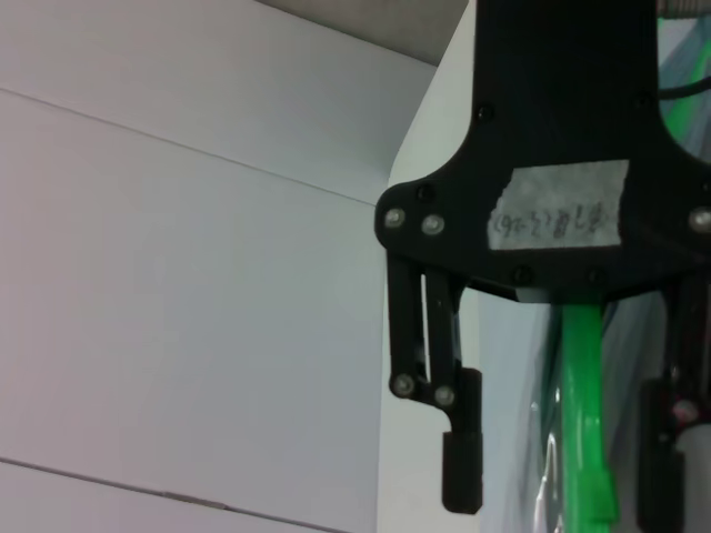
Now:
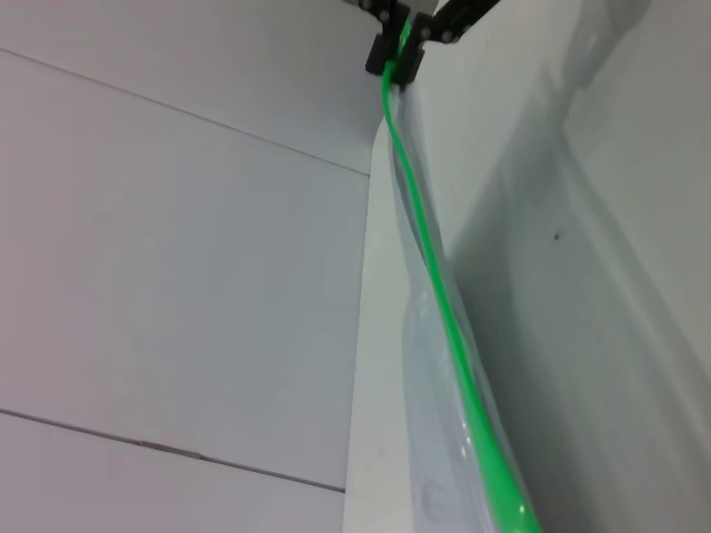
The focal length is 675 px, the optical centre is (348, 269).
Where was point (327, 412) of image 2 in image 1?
[353, 455]
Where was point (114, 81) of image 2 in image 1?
[129, 123]
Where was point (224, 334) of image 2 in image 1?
[246, 377]
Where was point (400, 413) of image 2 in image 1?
[432, 458]
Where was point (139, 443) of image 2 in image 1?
[162, 494]
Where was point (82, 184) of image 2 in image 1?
[99, 228]
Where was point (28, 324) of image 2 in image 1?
[46, 373]
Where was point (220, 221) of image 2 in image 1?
[238, 260]
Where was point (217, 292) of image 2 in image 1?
[237, 333]
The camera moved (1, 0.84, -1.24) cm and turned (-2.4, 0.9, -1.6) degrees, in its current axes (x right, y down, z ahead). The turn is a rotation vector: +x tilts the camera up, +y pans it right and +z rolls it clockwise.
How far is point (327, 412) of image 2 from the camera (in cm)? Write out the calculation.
Match in image 1: (353, 455)
Lens distortion: small
With the camera's turn undone = (353, 455) rotated by (2.4, -0.9, 1.6) degrees = (338, 425)
Parallax in y = 425 − 412 = 13 px
Pixels from centre = 425 − 269 = 156 px
Depth = (focal length × move down − pixels from centre × move ahead) ÷ parallax = (675 × 0.84 − 156 × (-1.24)) ÷ 13 = (567 − (-193.44)) ÷ 13 = 760.44 ÷ 13 = 58.5 cm
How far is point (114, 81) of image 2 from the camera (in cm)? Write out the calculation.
Match in image 1: (129, 123)
Lens distortion: small
With the camera's turn undone = (129, 123) rotated by (2.4, -0.9, 1.6) degrees = (120, 86)
Parallax in x = 120 − 114 = 6 px, too small to triangulate
Depth ≈ 74.5 cm
